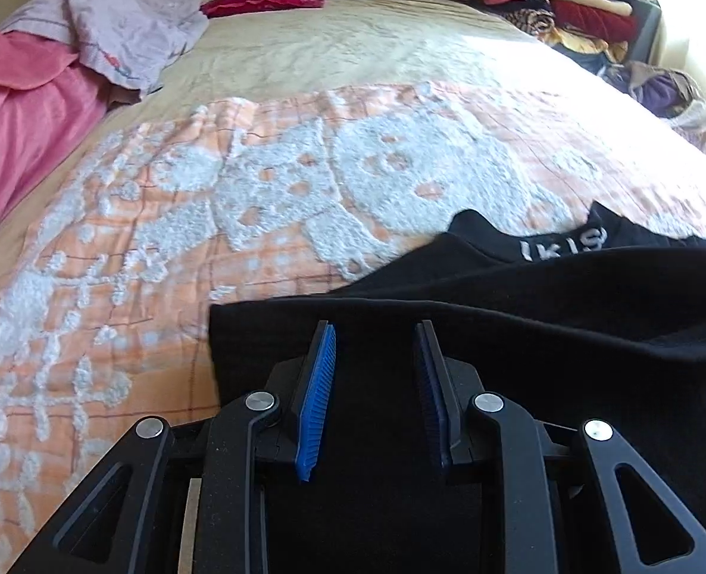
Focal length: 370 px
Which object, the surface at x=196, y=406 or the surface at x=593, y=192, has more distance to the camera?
The surface at x=593, y=192 is deeper.
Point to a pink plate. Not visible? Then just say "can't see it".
can't see it
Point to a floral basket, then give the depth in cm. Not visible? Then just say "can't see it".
can't see it
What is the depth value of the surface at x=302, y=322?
Roughly 17.0 cm from the viewpoint.
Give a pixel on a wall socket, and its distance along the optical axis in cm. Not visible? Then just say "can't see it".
can't see it
